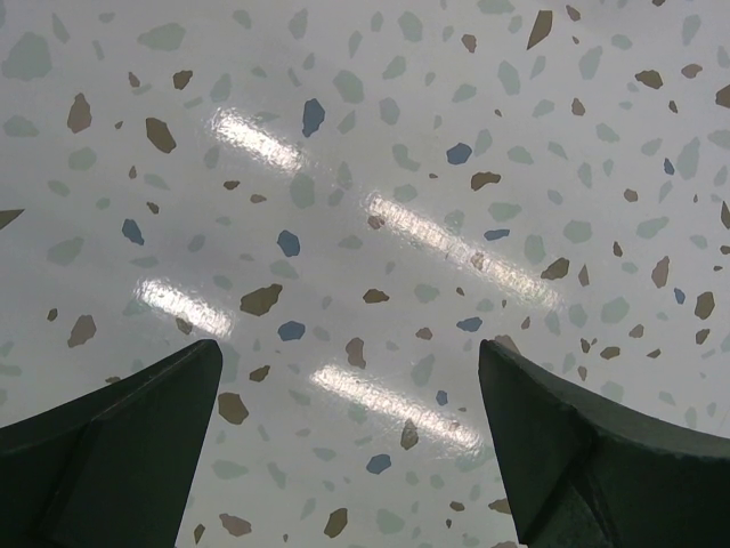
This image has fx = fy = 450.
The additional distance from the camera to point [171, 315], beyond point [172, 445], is 14.2 cm.
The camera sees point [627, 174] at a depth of 28.1 cm.
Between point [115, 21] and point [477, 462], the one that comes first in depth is point [115, 21].
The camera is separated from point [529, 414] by 10.3 cm.
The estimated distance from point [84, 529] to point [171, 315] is 18.8 cm.
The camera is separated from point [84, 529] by 7.7 cm.
